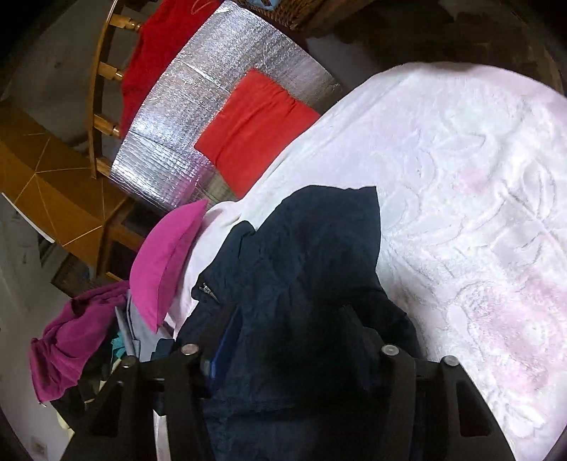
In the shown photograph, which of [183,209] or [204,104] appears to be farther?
[204,104]

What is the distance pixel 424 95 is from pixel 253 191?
18.77 inches

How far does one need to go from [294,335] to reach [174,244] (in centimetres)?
46.3

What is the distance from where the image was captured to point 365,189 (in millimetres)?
207

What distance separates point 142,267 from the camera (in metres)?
0.54

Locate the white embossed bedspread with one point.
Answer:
(478,177)

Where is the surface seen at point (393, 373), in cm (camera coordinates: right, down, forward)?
(3.8, 4.4, 6.3)

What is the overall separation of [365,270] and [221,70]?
88.5 centimetres

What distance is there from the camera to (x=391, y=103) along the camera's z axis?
276mm

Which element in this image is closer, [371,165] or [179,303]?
[371,165]

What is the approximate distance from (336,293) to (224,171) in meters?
0.69

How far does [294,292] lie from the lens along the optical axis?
0.21 metres

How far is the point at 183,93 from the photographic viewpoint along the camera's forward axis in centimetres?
63.1

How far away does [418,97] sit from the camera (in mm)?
229

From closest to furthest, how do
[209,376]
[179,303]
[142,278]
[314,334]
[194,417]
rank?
1. [194,417]
2. [209,376]
3. [314,334]
4. [142,278]
5. [179,303]

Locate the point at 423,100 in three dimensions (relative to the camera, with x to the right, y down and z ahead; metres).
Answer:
(0.202, -0.221, 0.219)

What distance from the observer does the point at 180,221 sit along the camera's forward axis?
0.53 m

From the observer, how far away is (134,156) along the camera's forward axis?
744mm

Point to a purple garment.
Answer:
(71,337)
